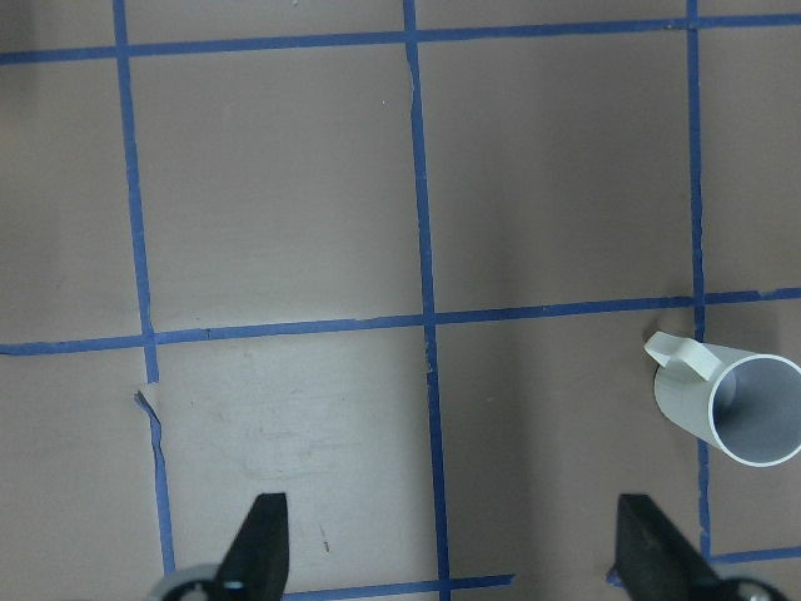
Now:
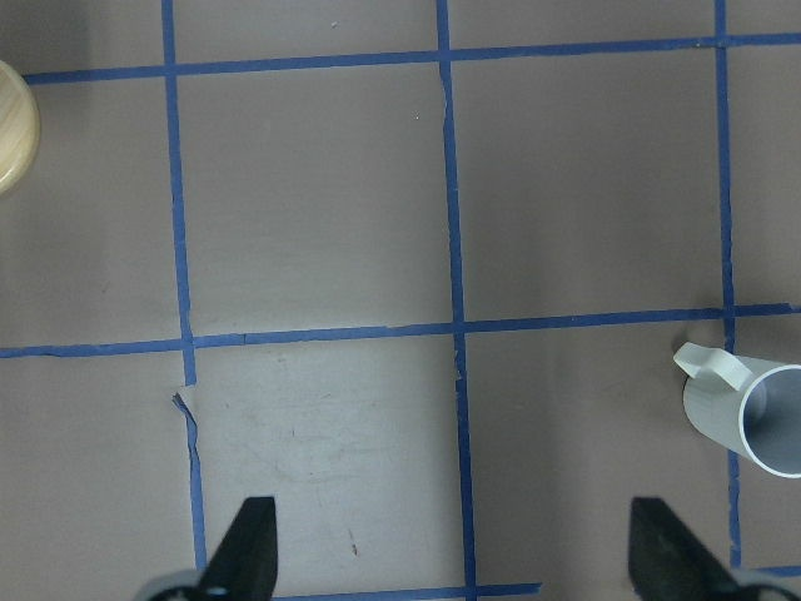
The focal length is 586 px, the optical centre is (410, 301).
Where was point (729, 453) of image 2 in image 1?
[698, 442]
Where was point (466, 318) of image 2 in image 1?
[436, 309]
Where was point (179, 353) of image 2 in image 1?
[140, 350]
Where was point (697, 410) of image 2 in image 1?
[668, 399]
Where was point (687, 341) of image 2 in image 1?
[658, 330]
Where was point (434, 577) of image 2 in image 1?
[408, 572]
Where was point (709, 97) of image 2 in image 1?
[680, 82]
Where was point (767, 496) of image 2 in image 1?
[737, 482]
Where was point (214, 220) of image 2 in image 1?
[173, 211]
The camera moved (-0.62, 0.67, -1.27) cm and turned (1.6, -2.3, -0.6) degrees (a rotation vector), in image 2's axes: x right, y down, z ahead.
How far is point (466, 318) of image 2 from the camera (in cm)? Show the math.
Same point in image 1: (436, 309)
Lens distortion: small
Without the rotation = (436, 309) rotated by (-1.6, 2.3, 0.6) degrees = (459, 326)
Parallax in y = 326 - 318 = 8 px, too small to triangulate
Estimated depth: about 51.6 cm
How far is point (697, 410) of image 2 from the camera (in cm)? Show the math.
Same point in image 1: (668, 399)
Lens distortion: small
Without the rotation = (668, 399) rotated by (-1.6, 2.3, 0.6) degrees = (697, 421)
Parallax in y = 421 - 410 = 11 px
Pixels from centre = 421 - 301 = 120 px
Depth = (focal length * move down - pixels from centre * move ahead) / parallax = (586 * 0.67 - 120 * (-1.27)) / 11 = (392.62 - (-152.4)) / 11 = 545.02 / 11 = 49.5 cm
